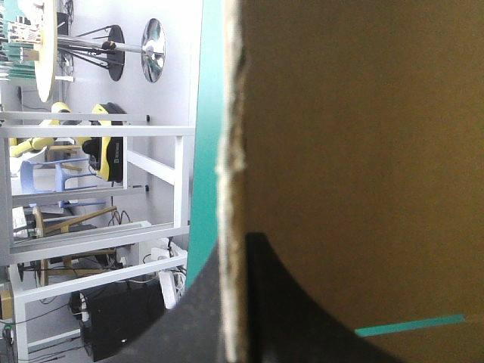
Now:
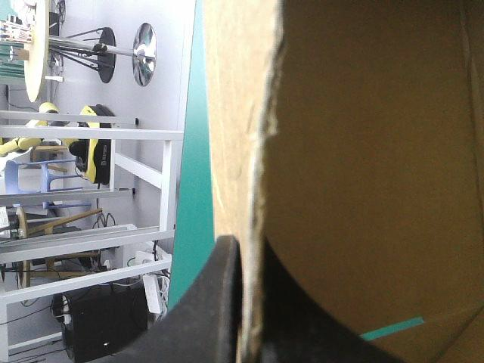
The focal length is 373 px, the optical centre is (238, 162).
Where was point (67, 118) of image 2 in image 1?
[79, 117]
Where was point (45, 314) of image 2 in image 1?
[63, 312]
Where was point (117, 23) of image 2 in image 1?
[125, 20]
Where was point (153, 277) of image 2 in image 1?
[169, 274]
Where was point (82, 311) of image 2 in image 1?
[100, 308]
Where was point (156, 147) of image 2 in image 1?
[168, 143]
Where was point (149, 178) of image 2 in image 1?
[162, 175]
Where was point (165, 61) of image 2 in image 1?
[174, 57]
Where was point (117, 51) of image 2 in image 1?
[126, 48]
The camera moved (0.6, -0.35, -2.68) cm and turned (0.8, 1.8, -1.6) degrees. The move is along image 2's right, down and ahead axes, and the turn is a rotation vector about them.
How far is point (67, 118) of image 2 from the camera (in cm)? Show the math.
Same point in image 1: (79, 117)
Lens distortion: small
With the camera's turn undone = (79, 117) rotated by (-0.8, -1.8, 1.6) degrees = (67, 117)
Shift in y = 117 - 118 = -1 px, too small to triangulate
Estimated depth ≈ 306.4 cm
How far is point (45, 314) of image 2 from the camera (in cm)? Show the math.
Same point in image 1: (63, 312)
Lens distortion: small
With the camera's turn undone = (63, 312) rotated by (-0.8, -1.8, 1.6) degrees = (43, 315)
Shift in x = 43 - 45 = -2 px, too small to triangulate
Estimated depth ≈ 291.7 cm
